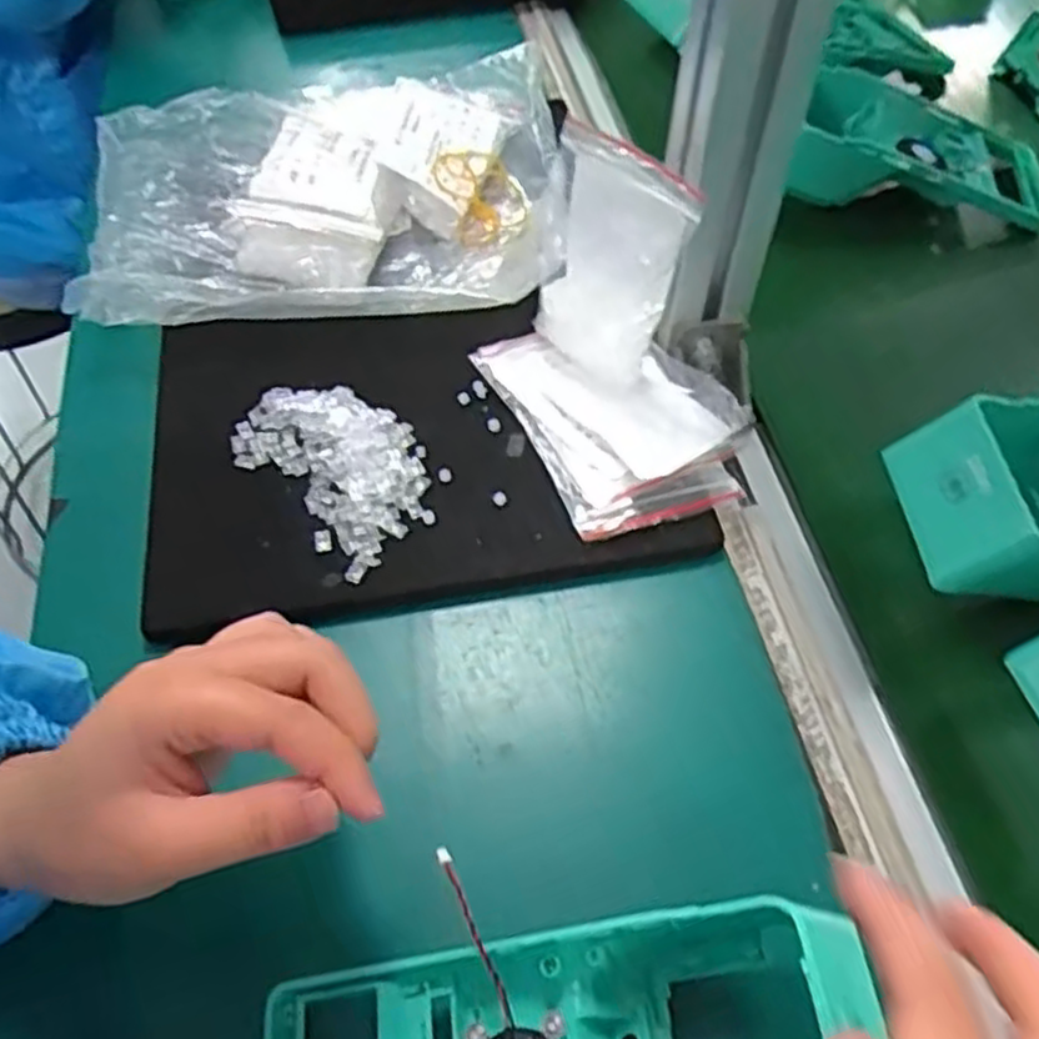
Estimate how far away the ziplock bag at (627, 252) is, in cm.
41.7
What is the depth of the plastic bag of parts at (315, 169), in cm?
51.5
